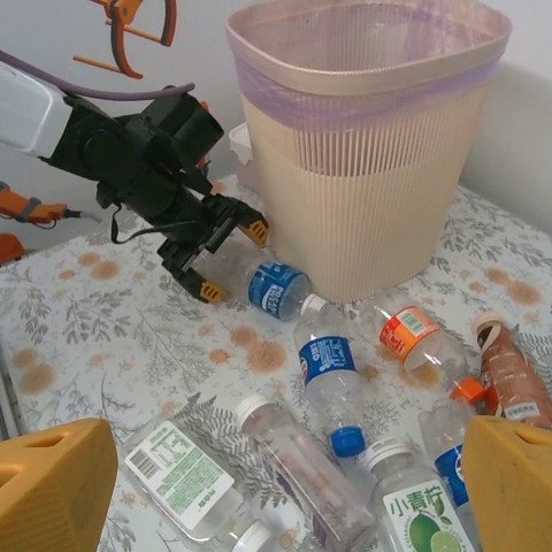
To grab the orange label at pixel <412, 324> from the side while staying clear of the brown bottle at pixel <516, 393>, approach from its left or right side, camera's view?
[a] right
[b] left
b
To slide the brown bottle at pixel <516, 393> toward the orange label at pixel <412, 324>, which way do I push it, right or left, from the camera's view?
[a] left
[b] right
a
